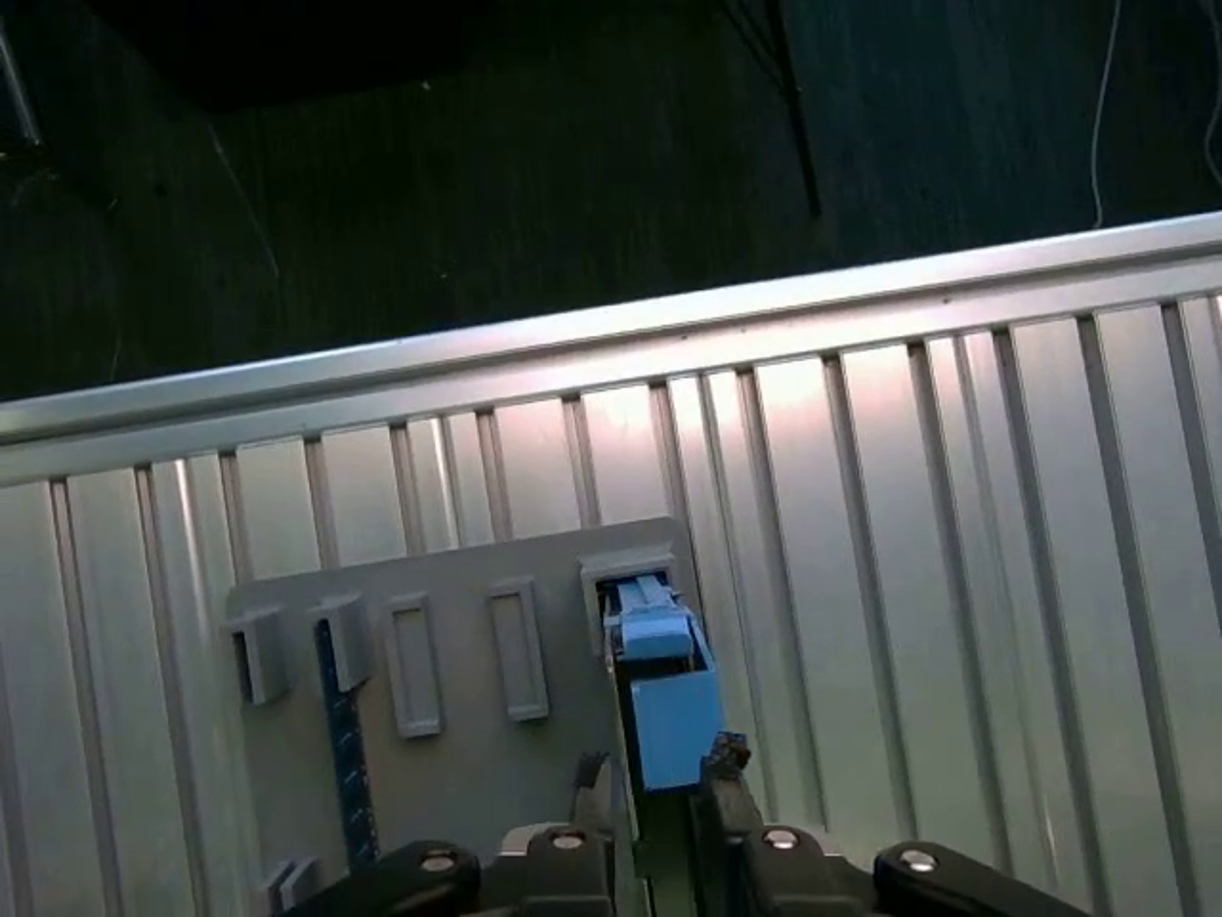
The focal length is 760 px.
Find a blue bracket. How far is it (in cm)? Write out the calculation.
Pixel: (659, 648)
Opposite edges: (629, 689), (715, 668)
Apparent size = √((715 - 629)² + (689 - 668)²) = 89 px
Actual size ≈ 2.1 cm
Depth = focal length · actual size / apparent size = 760 · 2.1 / 89 = 17.9 cm
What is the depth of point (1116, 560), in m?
0.339
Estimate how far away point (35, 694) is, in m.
0.334
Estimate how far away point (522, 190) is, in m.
1.171
